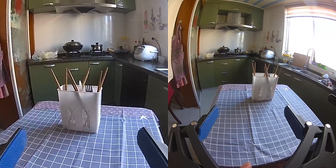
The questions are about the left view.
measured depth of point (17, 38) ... 1455 mm.
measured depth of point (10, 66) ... 1252 mm.
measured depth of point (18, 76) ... 1447 mm.
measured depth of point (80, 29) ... 2298 mm.
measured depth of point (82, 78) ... 2011 mm.
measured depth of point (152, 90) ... 1091 mm.
